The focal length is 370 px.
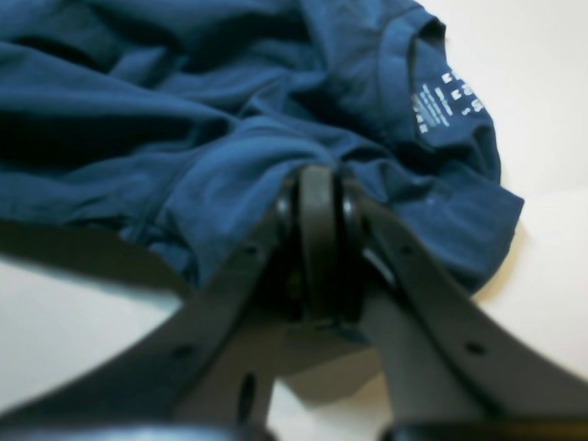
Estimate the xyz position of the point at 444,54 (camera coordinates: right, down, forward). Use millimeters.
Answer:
(118, -129, 278)

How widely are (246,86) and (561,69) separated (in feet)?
0.819

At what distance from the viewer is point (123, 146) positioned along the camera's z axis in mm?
234

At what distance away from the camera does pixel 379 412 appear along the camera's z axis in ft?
0.747

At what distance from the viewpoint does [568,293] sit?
238 mm

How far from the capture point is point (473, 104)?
0.797ft

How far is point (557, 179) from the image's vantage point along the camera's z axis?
0.256 m

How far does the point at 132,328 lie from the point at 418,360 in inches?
8.80

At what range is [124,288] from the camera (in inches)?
9.92

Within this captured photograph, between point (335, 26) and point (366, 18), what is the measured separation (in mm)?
28

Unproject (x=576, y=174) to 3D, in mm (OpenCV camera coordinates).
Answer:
(212, -35, 257)

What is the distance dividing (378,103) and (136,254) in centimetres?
18.9

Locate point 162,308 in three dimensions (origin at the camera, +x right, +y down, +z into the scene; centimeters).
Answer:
(-8.3, 5.7, 24.8)

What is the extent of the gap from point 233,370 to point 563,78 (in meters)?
0.338

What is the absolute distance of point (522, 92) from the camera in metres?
0.273

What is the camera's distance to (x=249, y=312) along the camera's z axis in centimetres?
7.0

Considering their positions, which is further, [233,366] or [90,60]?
[90,60]

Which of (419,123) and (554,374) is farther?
(419,123)

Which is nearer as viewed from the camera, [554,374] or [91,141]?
[554,374]

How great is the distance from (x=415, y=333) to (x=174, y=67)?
0.264m

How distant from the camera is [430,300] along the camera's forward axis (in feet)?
0.217
